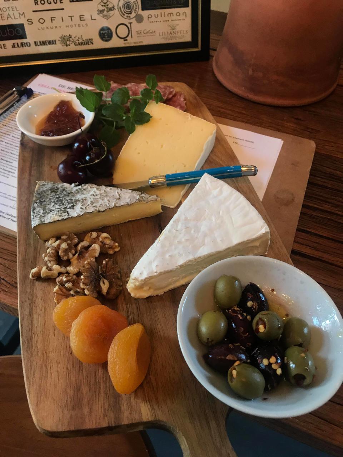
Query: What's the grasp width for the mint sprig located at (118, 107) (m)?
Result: I'd say 0.075 m.
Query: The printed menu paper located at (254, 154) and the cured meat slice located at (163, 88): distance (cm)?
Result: Close to 12.4 cm.
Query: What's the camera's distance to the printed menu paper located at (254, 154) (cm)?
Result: Roughly 42.8 cm.
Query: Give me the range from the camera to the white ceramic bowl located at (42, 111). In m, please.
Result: I'd say 0.416 m.
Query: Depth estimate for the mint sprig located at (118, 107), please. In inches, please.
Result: Approximately 15.9 in.
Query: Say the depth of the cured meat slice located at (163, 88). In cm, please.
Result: About 44.9 cm from the camera.
